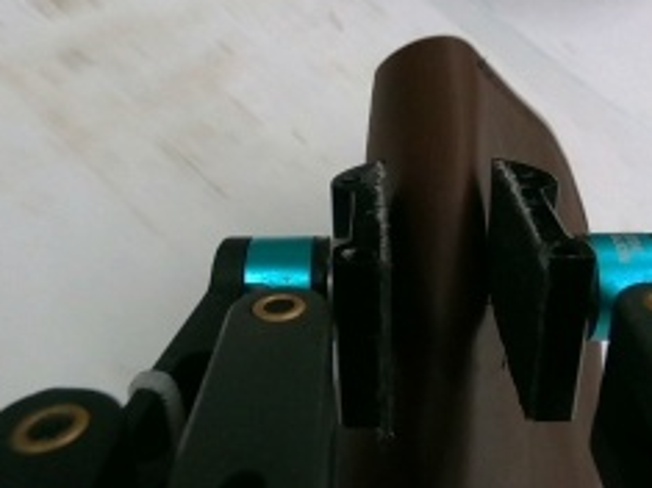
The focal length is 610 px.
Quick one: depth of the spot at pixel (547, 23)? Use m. It's about 0.240 m away.
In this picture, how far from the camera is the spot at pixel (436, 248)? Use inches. The depth is 4.0 in.
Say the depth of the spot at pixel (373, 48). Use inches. Around 9.0 in.
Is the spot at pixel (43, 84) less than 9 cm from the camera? no
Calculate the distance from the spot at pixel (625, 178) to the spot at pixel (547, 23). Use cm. Looks like 7.9 cm.
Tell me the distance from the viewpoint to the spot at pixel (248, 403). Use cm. Approximately 6.2 cm.
